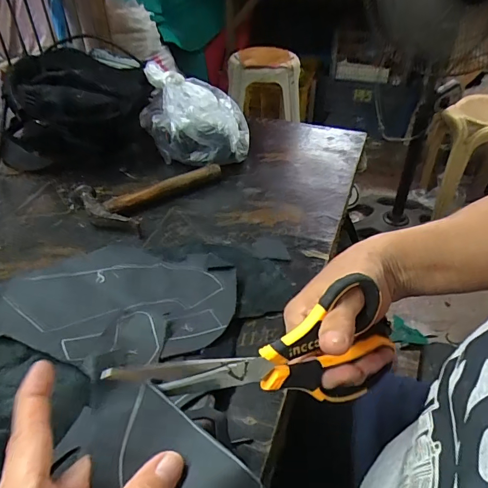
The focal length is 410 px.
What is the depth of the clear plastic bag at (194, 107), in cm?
63.1
